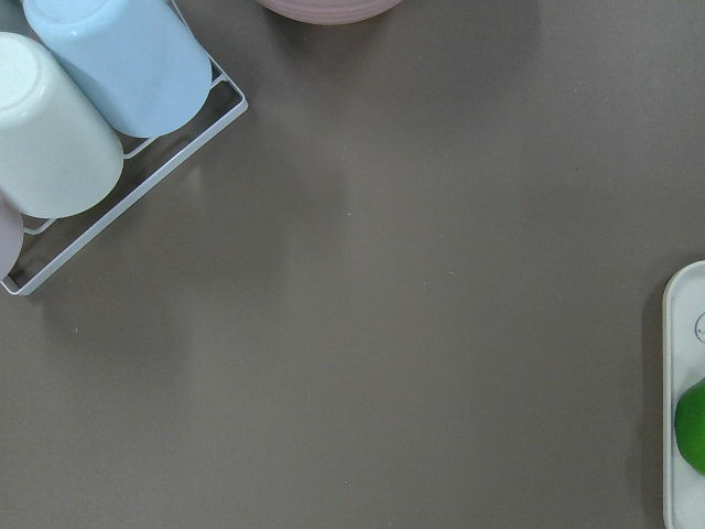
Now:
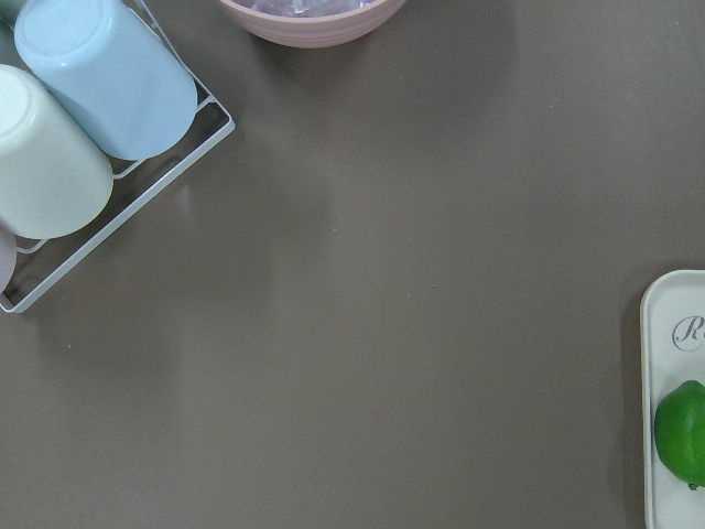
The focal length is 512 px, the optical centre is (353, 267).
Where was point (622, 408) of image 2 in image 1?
[642, 401]
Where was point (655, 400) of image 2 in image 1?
[677, 393]
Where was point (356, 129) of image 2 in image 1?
[372, 111]
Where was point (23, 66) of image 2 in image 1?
[32, 35]
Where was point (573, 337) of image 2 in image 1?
[593, 328]
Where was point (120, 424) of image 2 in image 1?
[128, 410]
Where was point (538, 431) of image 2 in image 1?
[555, 423]
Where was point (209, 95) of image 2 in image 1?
[222, 73]
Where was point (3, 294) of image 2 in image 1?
[9, 276]
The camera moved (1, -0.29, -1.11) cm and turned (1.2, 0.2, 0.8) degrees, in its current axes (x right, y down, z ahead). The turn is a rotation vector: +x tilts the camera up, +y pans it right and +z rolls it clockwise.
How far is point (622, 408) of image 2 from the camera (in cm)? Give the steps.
Same point in image 1: (642, 401)
Lens distortion: small
Corrected for the turn = (642, 401) rotated by (-1.2, -0.2, -0.8) degrees = (643, 408)
Disparity in x = 643 - 622 = 21 px
Pixels from centre = 643 - 353 = 290 px
Depth = (focal length · move right - pixels from centre · move ahead) / disparity = (512 · 1 - 290 · (-1.11)) / 21 = (512 - (-321.9)) / 21 = 833.9 / 21 = 39.7 cm
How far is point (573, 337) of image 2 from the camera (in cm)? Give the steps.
Same point in image 1: (593, 328)
Lens distortion: small
Corrected for the turn = (593, 328) rotated by (-1.2, -0.2, -0.8) degrees = (592, 335)
Disparity in x = 592 - 573 = 19 px
Pixels from centre = 592 - 353 = 239 px
Depth = (focal length · move right - pixels from centre · move ahead) / disparity = (512 · 1 - 239 · (-1.11)) / 19 = (512 - (-265.29)) / 19 = 777.29 / 19 = 40.9 cm
